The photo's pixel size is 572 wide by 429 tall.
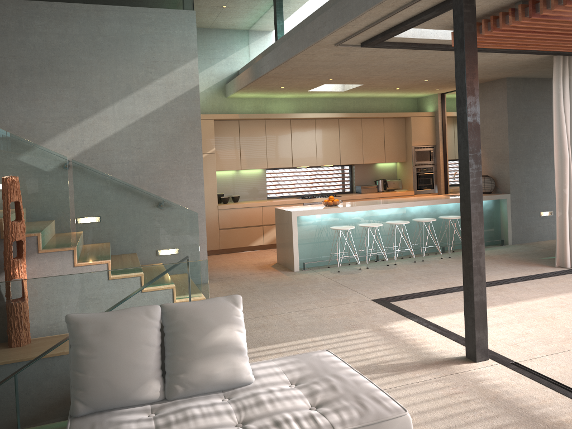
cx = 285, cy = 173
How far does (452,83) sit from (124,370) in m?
8.10

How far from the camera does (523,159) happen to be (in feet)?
28.9

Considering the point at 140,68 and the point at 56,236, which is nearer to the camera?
the point at 56,236

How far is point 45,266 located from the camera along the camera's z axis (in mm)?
4933

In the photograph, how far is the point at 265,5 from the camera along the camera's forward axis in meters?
8.37

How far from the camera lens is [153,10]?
6639 millimetres

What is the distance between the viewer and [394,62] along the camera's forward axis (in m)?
6.84

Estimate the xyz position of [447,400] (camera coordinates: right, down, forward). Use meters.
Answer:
(1.08, 1.51, 3.29)

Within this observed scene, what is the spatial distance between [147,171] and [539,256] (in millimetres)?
6015

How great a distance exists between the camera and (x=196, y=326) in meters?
2.72

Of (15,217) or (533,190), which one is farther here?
(533,190)

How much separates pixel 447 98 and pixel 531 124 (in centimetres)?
274

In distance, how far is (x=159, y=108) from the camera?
667 centimetres

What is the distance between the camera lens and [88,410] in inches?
98.1

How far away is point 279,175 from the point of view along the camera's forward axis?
33.5 feet

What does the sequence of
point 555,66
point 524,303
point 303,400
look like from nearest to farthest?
1. point 303,400
2. point 524,303
3. point 555,66

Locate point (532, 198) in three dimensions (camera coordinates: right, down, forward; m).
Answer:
(4.44, 0.45, 8.88)

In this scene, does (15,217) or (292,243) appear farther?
(292,243)

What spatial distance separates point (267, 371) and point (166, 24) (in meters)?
5.16

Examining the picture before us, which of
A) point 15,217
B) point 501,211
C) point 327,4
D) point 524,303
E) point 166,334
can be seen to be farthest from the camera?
point 501,211

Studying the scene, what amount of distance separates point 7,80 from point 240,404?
208 inches

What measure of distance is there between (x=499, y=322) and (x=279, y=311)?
87.9 inches

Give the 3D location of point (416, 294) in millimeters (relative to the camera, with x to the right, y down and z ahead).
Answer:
(1547, 1436, 5829)
